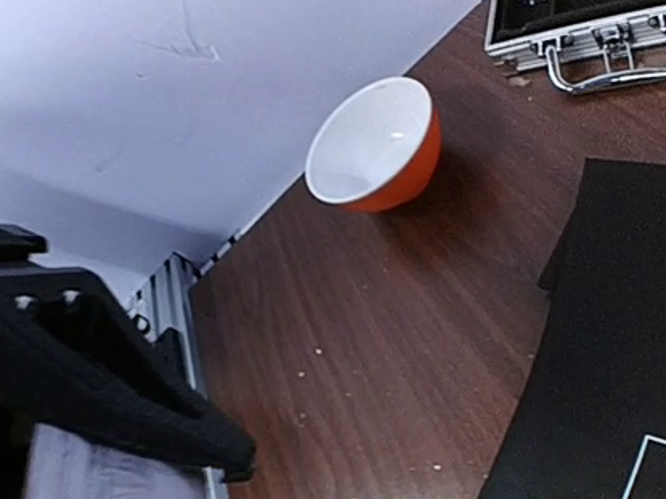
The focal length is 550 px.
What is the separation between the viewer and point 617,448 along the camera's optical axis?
0.229 metres

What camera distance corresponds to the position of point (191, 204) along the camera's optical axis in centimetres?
60.3

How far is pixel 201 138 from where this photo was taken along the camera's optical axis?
1.846 ft

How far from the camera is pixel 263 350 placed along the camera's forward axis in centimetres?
45.0

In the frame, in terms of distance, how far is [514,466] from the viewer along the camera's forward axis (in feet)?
0.844

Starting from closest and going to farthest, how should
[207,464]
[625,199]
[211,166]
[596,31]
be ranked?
1. [207,464]
2. [625,199]
3. [596,31]
4. [211,166]

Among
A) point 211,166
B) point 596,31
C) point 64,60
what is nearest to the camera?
point 596,31

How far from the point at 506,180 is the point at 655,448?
210mm

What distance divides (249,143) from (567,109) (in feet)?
1.115

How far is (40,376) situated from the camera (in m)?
0.098

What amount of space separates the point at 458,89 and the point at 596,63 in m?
0.127

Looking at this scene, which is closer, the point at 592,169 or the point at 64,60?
the point at 592,169

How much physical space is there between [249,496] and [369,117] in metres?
0.313

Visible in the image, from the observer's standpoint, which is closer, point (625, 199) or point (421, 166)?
point (625, 199)

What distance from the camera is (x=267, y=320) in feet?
1.535

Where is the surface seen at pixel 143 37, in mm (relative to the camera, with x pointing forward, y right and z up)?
(482, -180, 210)

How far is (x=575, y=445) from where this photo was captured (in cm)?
24.3

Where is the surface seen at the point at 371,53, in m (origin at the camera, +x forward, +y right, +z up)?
(0.557, 0.044, 0.208)

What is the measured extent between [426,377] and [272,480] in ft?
0.458

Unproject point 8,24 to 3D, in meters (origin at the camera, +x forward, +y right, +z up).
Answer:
(0.427, -0.303, 0.222)

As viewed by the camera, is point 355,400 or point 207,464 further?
point 355,400

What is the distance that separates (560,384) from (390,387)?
0.395ft

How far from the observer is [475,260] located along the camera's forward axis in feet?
1.162
